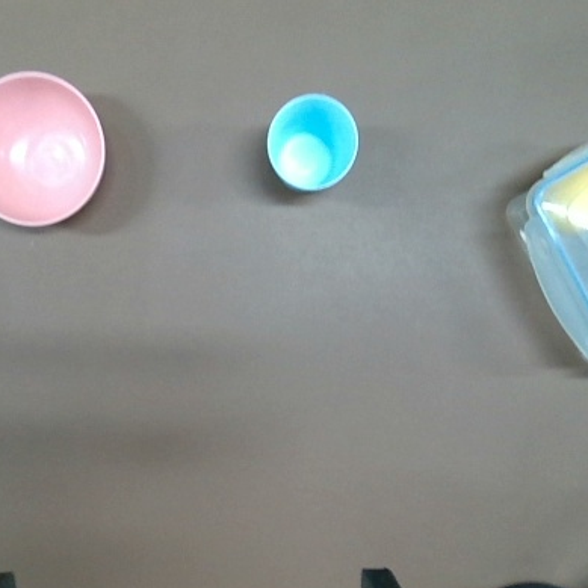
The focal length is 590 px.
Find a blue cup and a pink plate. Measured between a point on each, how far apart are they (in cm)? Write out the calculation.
Blue cup: pixel (312, 135), depth ≈ 56.0 cm
Pink plate: pixel (30, 139), depth ≈ 56.2 cm
Offset in the image plane ≈ 27.1 cm
Depth offset = 56.2 − 56.0 = 0.2 cm
Total distance = √(offset in the image plane² + depth offset²) = √(27.1² + 0.2²) = 27.1 cm
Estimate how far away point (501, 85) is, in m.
0.552
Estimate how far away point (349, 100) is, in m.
0.560
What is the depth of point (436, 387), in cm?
59.3
